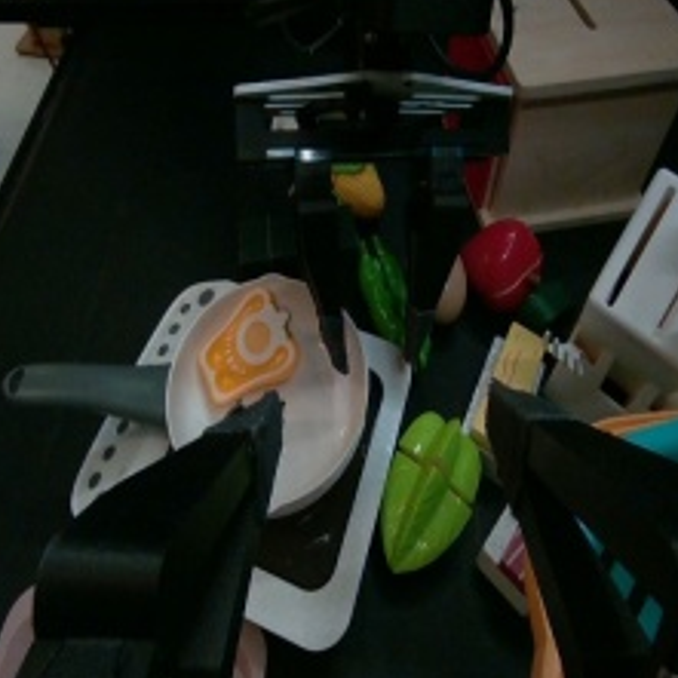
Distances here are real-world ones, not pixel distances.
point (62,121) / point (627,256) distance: 20.6 in
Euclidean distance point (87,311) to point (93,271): 1.3 in
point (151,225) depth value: 16.8 in
